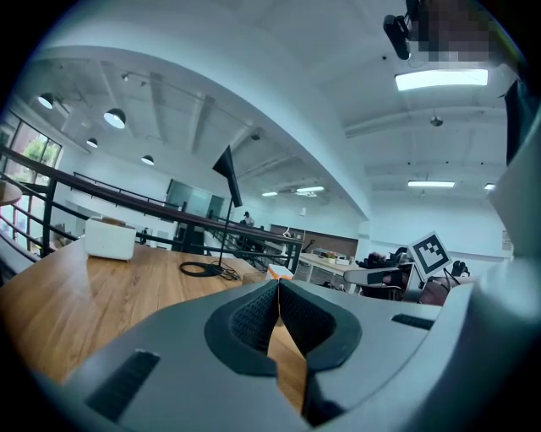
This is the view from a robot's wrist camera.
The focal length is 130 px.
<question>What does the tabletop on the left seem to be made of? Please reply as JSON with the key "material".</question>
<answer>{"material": "wood"}</answer>
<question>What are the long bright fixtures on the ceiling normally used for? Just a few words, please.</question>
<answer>Lighting the room</answer>
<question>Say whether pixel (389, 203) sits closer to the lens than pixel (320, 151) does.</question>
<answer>No</answer>
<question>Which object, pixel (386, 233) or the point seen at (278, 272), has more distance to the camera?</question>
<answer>Pixel (386, 233)</answer>
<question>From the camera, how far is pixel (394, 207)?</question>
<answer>3.38 m</answer>
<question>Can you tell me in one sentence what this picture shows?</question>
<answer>A wide-angle view from a gripper with dark fingertips, looking across a table in a bright, white-walled indoor space with railings, ceiling lights and desks in the background.</answer>
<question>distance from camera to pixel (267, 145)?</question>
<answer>3.80 m</answer>
